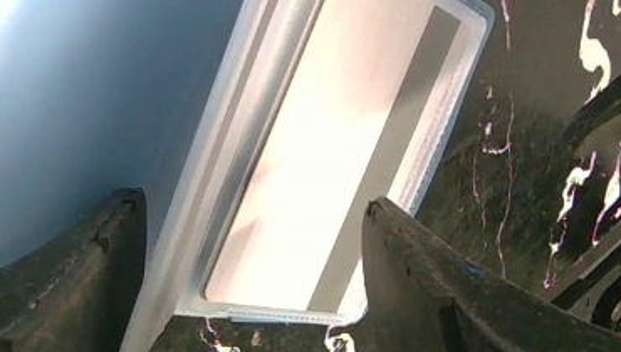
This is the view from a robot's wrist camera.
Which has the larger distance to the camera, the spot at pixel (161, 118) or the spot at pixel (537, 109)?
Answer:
The spot at pixel (537, 109).
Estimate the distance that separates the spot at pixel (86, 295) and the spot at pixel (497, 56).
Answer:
Approx. 171 mm.
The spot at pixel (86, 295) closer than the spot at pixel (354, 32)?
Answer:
Yes.
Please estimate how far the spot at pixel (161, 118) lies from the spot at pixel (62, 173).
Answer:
Approx. 23 mm.
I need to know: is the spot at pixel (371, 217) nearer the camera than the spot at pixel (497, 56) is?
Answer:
Yes.
